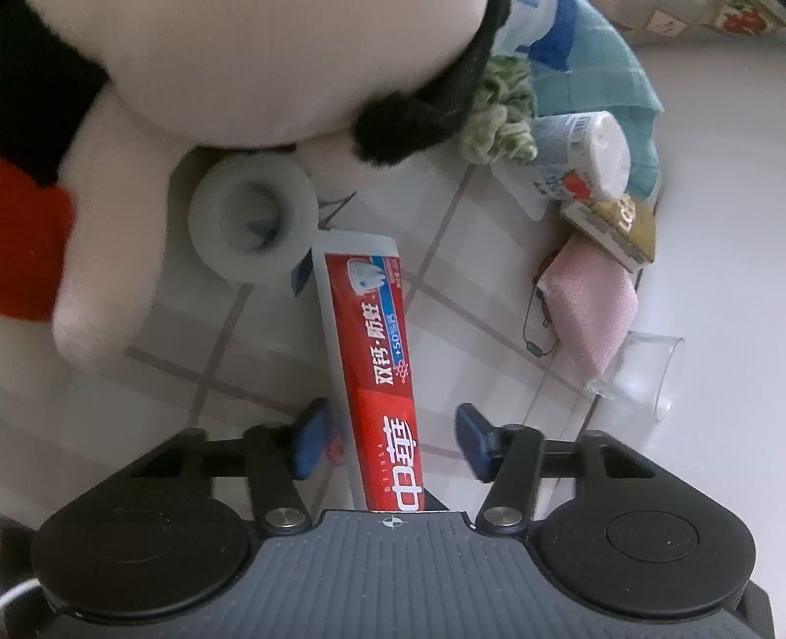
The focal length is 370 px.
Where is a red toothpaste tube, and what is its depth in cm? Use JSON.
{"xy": [378, 354], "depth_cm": 12.3}
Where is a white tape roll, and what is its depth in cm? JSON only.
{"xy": [253, 217], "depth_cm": 12.6}
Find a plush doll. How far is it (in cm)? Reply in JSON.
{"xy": [221, 79], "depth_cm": 4.6}
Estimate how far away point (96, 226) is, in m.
0.05
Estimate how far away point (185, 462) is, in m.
0.07
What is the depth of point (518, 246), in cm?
20.6
